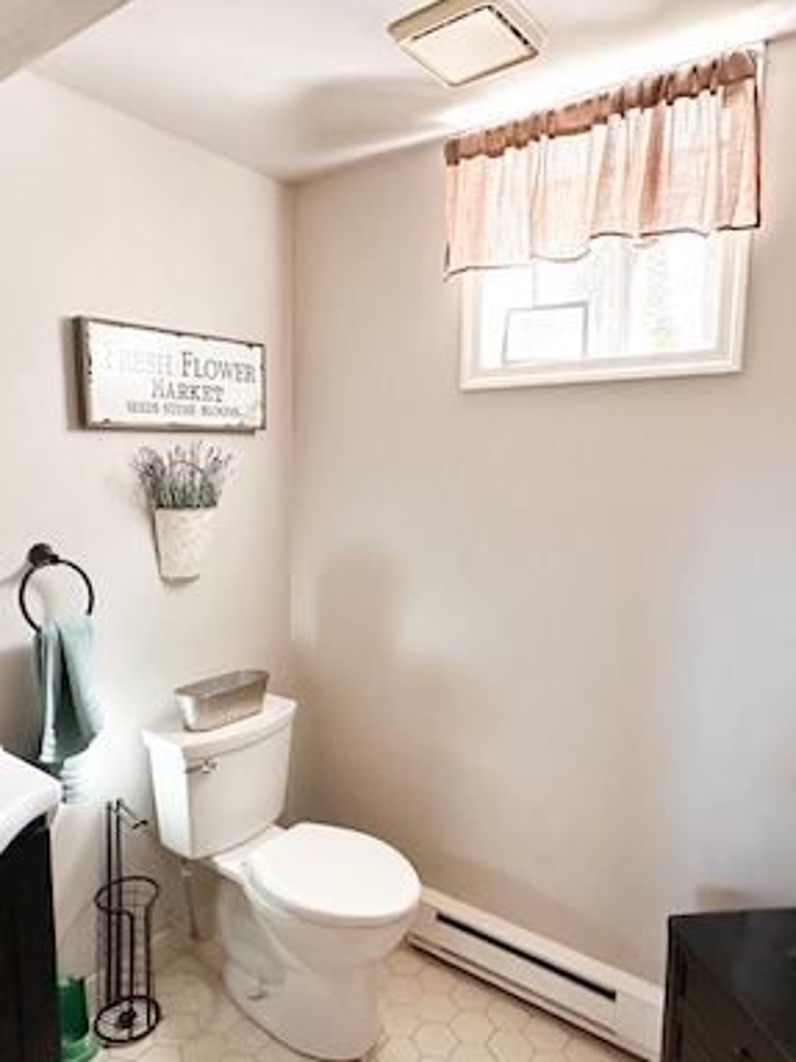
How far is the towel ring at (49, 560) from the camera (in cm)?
163.8
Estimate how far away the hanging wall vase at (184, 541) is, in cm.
189.5
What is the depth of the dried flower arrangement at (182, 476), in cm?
189.5
